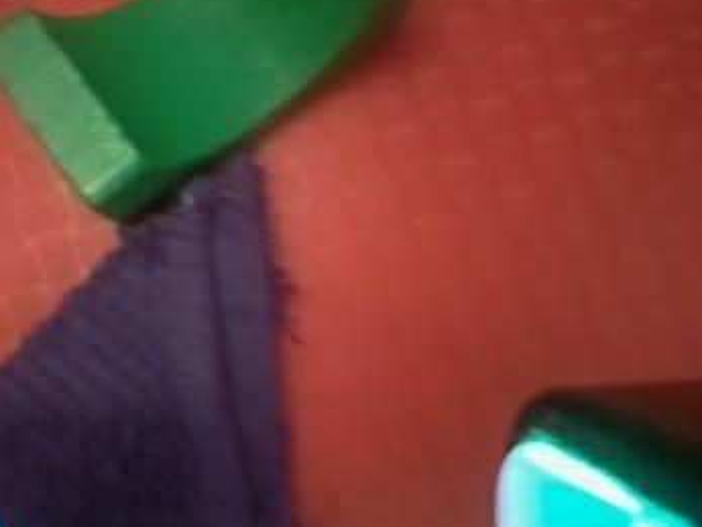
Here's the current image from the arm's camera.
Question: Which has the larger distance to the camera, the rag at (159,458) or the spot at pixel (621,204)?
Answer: the spot at pixel (621,204)

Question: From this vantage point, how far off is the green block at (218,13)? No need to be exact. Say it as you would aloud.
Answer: four inches

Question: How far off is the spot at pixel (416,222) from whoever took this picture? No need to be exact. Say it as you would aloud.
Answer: five inches

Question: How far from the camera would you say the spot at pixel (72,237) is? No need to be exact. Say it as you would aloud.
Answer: five inches

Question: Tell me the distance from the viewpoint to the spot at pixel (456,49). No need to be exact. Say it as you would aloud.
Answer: five inches

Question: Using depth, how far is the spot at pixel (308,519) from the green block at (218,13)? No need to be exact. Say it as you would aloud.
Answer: three inches

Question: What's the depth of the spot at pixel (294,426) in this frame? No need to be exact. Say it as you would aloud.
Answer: five inches

